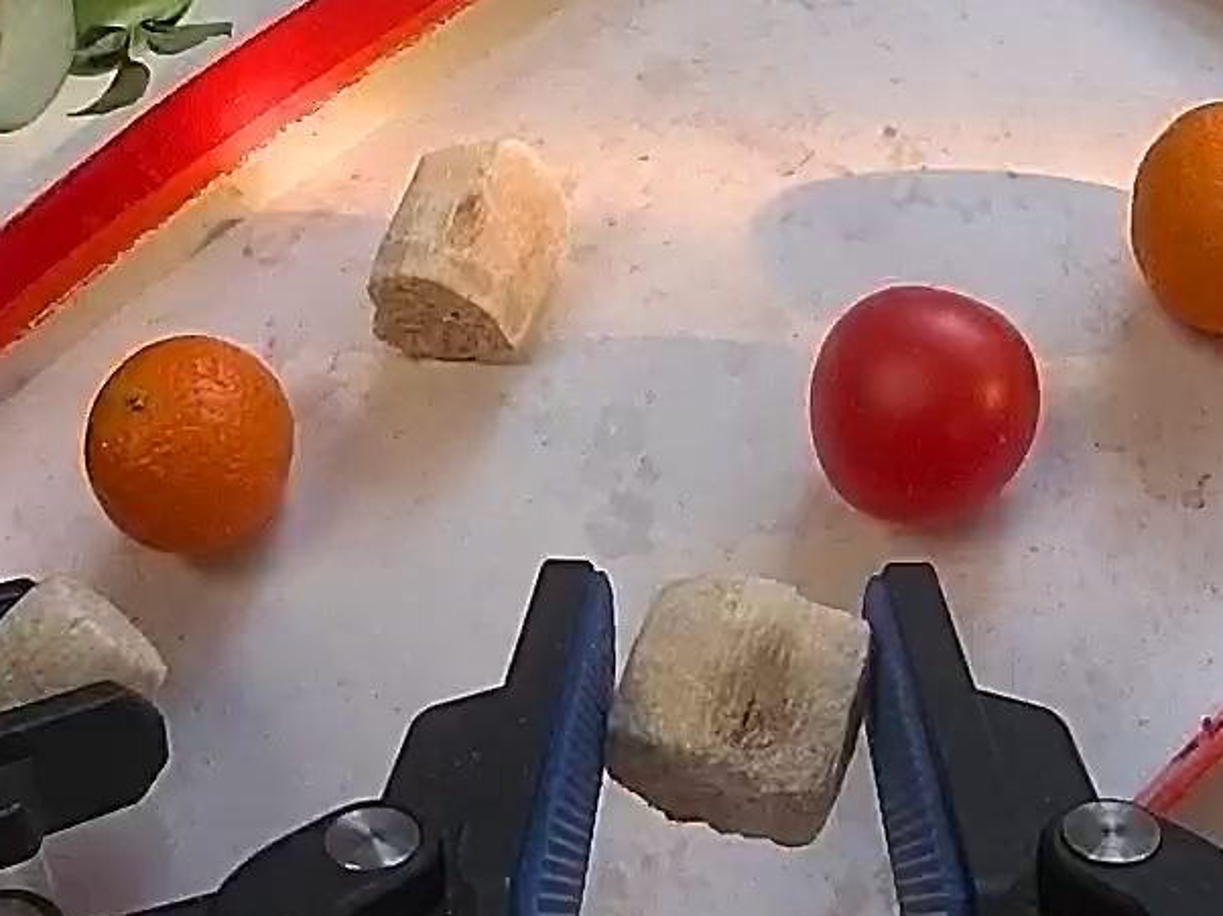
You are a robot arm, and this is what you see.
* **est. distance the red tomato at <925, 405> to the beige chunk at <474, 252>:** 8 cm
* **the red tomato at <925, 405> depth estimate:** 16 cm
* **the beige chunk at <474, 252> grasp width:** 3 cm
